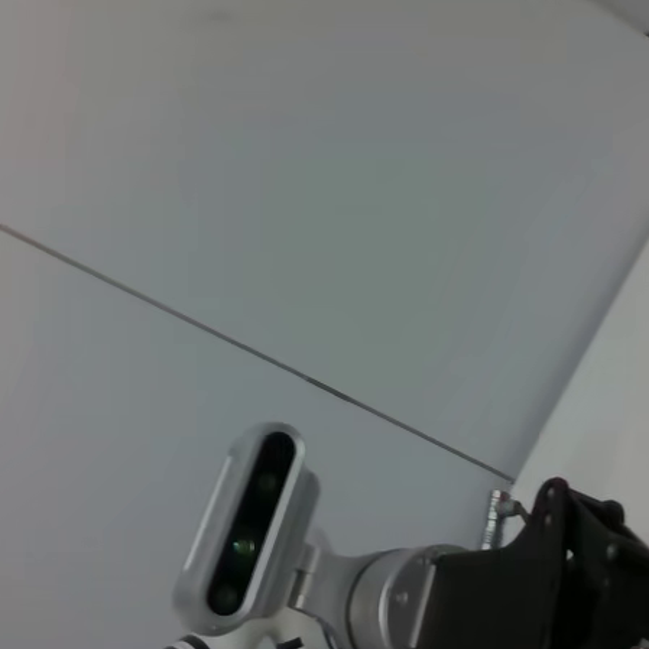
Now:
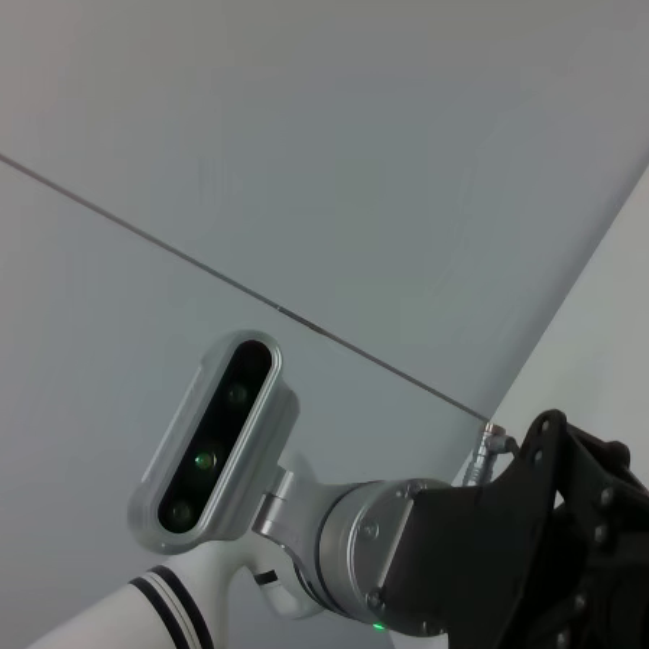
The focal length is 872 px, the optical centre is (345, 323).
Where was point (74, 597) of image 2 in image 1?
out of view
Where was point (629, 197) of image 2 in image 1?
[635, 257]
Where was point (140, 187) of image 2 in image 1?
[166, 264]
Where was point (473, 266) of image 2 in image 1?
[487, 328]
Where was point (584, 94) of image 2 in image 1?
[586, 161]
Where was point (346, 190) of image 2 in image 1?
[361, 259]
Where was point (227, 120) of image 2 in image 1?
[246, 199]
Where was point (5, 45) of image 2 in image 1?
[39, 138]
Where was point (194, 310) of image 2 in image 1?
[218, 378]
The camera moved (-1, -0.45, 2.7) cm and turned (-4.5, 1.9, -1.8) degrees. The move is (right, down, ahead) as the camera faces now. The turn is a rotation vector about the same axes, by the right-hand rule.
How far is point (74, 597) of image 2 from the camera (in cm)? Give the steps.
In image 1: out of view, so can't triangulate
Estimated depth ≈ 78.8 cm
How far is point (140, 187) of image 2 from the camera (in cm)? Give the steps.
In image 1: (166, 264)
Lens distortion: small
With the camera's turn undone = (166, 264) rotated by (4.5, -1.9, 1.8) degrees = (137, 188)
Shift in x = 137 − 140 = -3 px, too small to triangulate
Estimated depth ≈ 72.1 cm
